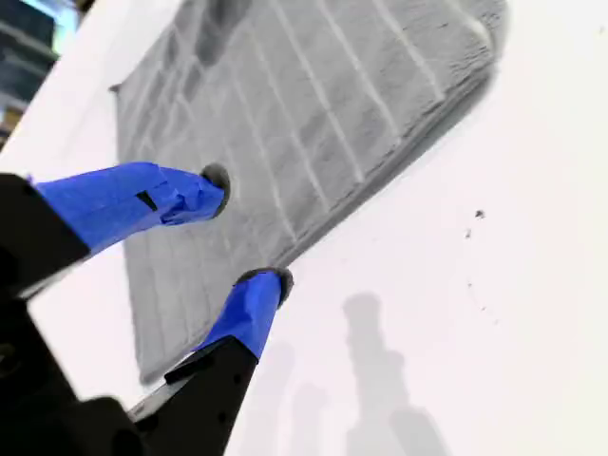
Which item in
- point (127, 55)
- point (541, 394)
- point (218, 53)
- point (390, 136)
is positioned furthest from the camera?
point (127, 55)

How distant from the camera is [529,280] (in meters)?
0.15

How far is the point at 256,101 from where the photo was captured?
0.883 feet

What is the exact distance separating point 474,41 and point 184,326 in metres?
0.22

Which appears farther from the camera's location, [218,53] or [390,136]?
[218,53]

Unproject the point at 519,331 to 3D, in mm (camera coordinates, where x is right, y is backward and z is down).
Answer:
(72, -147, 35)

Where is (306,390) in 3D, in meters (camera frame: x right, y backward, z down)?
(0.000, -0.199, 0.075)

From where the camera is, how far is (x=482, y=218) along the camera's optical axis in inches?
6.44

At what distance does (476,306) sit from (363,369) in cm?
5.5

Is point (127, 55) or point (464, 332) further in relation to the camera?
point (127, 55)

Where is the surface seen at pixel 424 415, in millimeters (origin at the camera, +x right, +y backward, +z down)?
(44, -163, 71)

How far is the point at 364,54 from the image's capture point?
21.8 centimetres

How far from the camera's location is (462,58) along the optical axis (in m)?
0.18

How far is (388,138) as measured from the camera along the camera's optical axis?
7.80 inches

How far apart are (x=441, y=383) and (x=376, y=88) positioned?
0.442 feet

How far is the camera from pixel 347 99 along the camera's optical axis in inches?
8.63

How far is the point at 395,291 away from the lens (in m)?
0.18

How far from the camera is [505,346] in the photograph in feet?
0.49

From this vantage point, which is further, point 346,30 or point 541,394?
point 346,30

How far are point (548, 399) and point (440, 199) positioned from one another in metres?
0.08

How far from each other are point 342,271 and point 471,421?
8.0cm

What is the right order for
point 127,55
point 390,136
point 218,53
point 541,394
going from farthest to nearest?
point 127,55
point 218,53
point 390,136
point 541,394

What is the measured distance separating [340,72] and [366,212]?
79 millimetres
